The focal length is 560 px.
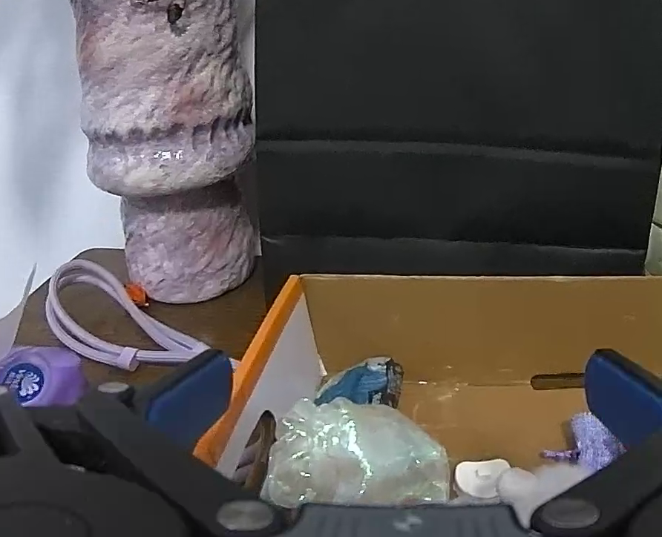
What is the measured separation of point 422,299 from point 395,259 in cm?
6.4

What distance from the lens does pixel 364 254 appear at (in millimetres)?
366

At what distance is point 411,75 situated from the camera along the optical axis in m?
0.32

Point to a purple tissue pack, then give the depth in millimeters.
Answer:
(55, 378), 233 millimeters

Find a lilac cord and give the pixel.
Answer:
(94, 318)

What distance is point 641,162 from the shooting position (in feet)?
0.97

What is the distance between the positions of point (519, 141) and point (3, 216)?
22.84 inches

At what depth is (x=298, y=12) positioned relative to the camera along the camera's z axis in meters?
0.31

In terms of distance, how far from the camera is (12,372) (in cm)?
22.7

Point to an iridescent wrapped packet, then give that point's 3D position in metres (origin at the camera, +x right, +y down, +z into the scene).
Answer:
(352, 459), at (0.007, 0.074, 0.206)

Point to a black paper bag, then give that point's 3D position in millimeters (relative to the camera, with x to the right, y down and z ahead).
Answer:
[461, 45], at (75, -131, 301)

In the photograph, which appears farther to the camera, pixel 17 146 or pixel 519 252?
pixel 17 146

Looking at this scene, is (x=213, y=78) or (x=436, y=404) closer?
(x=436, y=404)

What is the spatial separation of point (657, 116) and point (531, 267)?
5.02 inches

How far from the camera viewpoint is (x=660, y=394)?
0.10m

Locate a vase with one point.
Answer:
(166, 140)

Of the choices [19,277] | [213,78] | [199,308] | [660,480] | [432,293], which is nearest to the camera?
[660,480]

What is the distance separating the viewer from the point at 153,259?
41.3 centimetres

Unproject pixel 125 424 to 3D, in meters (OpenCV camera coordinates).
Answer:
(-0.035, 0.026, 0.085)

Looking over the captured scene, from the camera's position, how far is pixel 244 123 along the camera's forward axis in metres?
0.40

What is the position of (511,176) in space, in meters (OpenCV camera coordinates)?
(0.111, -0.056, 0.326)

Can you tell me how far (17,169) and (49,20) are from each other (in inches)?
6.81
